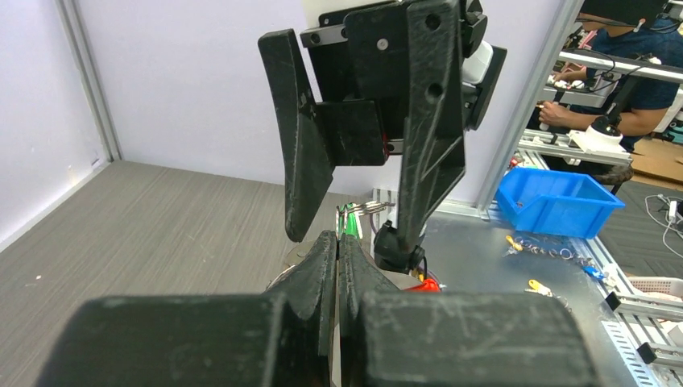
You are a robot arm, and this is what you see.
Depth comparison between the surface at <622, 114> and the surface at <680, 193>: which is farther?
The surface at <680, 193>
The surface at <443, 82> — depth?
166 millimetres
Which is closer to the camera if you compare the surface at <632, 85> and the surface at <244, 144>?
The surface at <244, 144>
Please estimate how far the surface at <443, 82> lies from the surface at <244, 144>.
802 millimetres
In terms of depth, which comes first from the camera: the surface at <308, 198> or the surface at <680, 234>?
The surface at <308, 198>
